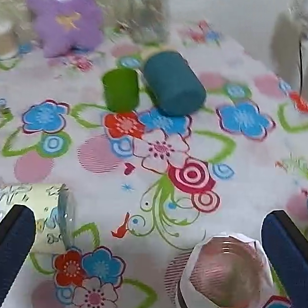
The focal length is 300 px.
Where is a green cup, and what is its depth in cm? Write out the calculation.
Location: (120, 88)
Endpoints: (117, 67), (125, 113)
Apparent size = √((125 - 117)² + (113 - 67)²) = 47 px
Physical size ≈ 6.7 cm
Depth = focal length · physical size / apparent size = 300 · 6.7 / 47 = 42.8 cm
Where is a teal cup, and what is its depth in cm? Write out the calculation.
Location: (175, 84)
Endpoints: (151, 98), (193, 70)
Apparent size = √((193 - 151)² + (98 - 70)²) = 50 px
Physical size ≈ 6.8 cm
Depth = focal length · physical size / apparent size = 300 · 6.8 / 50 = 40.8 cm
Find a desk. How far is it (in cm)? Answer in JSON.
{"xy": [66, 156], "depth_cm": 36.1}
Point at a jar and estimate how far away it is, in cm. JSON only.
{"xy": [149, 6], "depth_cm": 52.5}
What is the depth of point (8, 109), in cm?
43.6
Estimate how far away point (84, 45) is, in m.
0.563
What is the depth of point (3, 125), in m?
0.414
